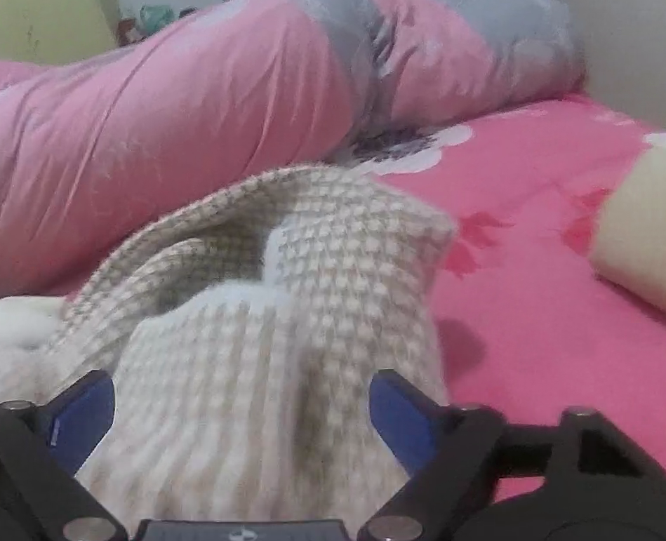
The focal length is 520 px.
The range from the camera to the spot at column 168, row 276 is 36.3 cm.
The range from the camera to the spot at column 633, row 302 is 33.1 cm.
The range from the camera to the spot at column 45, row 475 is 6.5 cm.
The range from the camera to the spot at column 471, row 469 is 7.6 cm.
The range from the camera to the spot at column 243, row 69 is 59.1 cm.
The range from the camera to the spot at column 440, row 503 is 6.8 cm.
